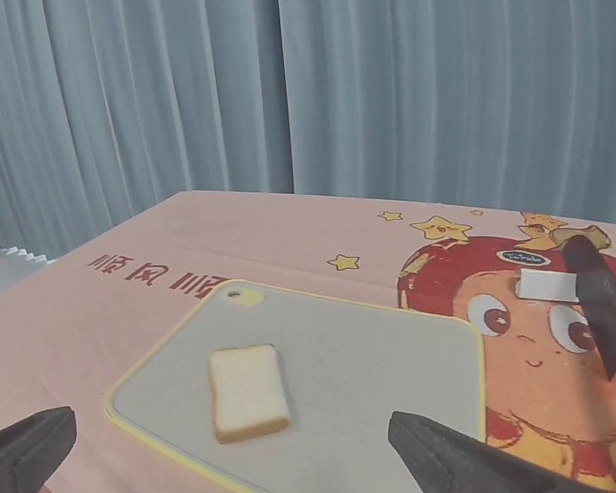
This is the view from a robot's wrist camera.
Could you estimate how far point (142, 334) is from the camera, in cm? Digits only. 28.4
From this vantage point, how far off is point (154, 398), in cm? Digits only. 21.6
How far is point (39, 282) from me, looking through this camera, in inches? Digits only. 14.7
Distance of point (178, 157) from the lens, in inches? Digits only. 50.0
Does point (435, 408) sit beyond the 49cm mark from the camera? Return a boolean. false
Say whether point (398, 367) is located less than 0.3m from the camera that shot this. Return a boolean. true
